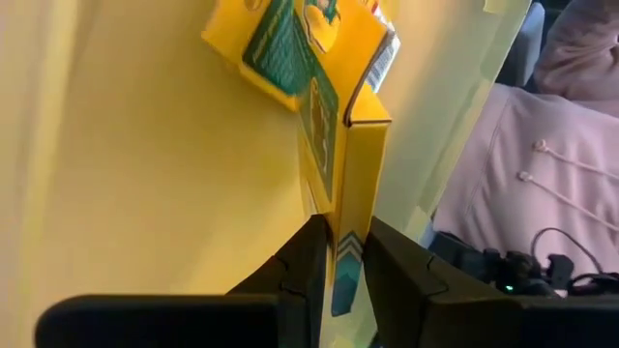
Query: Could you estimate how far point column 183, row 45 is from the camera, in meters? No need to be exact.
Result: It's 0.11 meters away.
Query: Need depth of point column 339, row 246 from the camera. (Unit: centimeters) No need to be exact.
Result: Roughly 8 centimeters.
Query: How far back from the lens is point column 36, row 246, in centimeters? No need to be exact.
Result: Approximately 10 centimeters.
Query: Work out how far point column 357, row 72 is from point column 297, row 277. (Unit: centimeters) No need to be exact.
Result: roughly 5 centimeters
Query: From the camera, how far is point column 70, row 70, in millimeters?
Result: Close to 87 millimeters.
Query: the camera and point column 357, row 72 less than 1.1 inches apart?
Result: no
